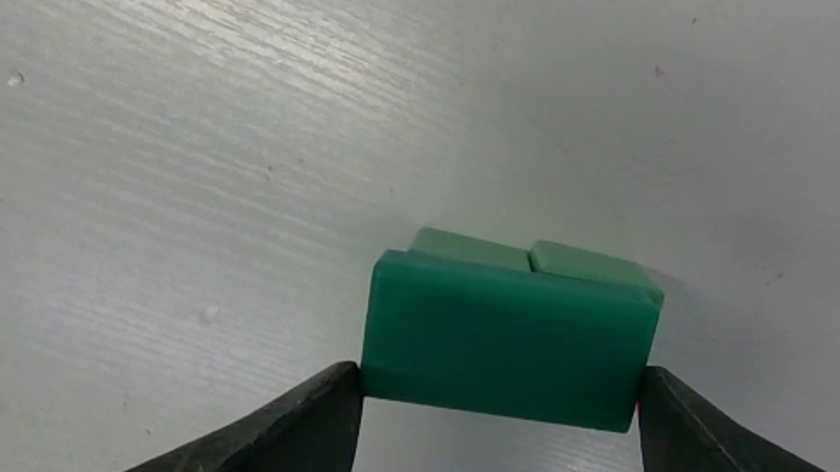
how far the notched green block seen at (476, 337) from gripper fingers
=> 1.3 cm from the fingertips.
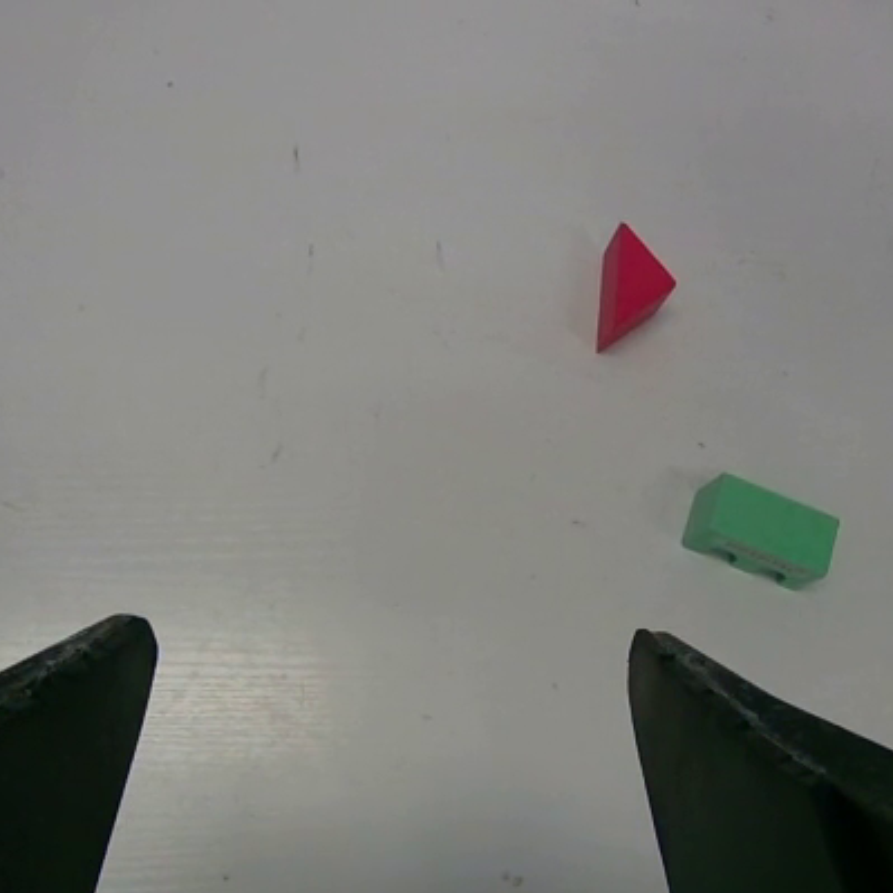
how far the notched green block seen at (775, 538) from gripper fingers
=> 29.2 cm from the fingertips.
